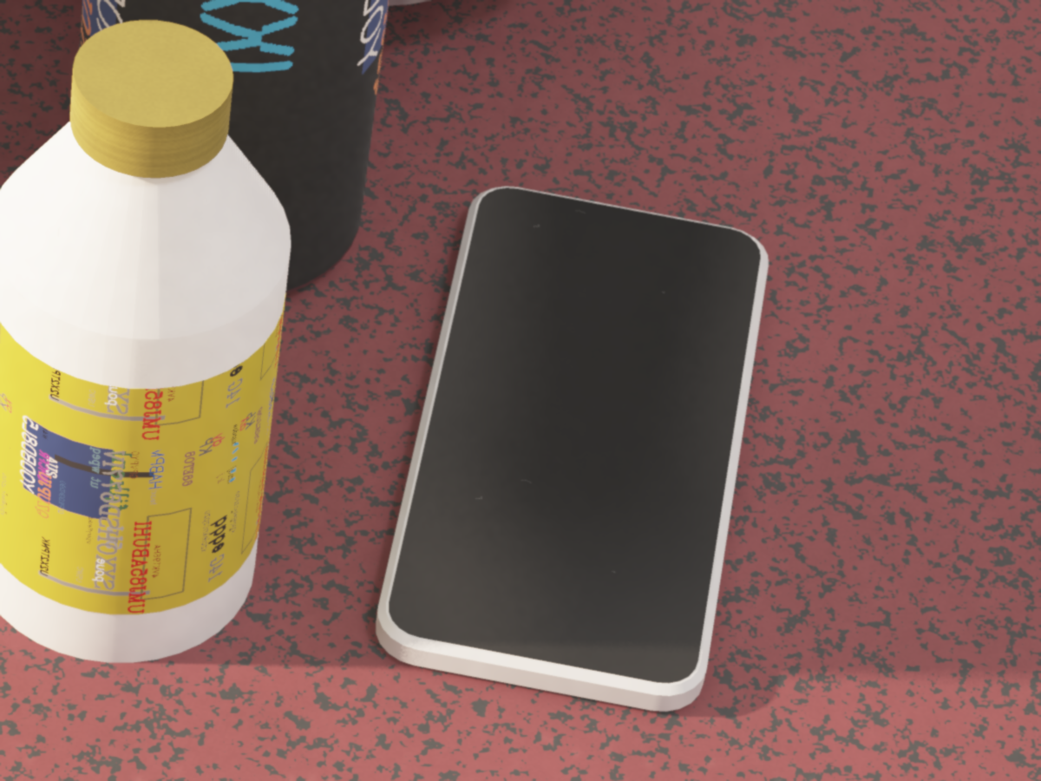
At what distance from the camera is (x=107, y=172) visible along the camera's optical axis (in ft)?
2.651

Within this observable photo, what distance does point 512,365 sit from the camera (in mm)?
944

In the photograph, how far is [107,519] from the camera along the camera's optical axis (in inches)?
33.50

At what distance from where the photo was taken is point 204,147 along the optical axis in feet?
2.641

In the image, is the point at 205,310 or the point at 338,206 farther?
the point at 338,206

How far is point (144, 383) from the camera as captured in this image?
82.4cm

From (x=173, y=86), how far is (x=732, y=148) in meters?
0.241

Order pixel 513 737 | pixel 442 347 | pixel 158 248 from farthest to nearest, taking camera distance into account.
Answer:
1. pixel 442 347
2. pixel 513 737
3. pixel 158 248

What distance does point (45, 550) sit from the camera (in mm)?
863

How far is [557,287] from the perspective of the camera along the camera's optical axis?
963mm

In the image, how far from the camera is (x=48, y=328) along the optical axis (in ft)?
2.689

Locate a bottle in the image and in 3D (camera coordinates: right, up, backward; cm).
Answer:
[136,356], at (-7.3, 0.7, -81.8)

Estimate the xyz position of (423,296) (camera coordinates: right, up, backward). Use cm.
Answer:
(-2.2, 2.1, -96.8)

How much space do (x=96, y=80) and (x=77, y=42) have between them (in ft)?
0.703

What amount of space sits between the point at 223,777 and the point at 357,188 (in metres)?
0.155

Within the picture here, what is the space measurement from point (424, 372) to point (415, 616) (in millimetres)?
80

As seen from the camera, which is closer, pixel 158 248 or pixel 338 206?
pixel 158 248

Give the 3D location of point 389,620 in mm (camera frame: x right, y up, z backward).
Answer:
(-27, -47, -888)
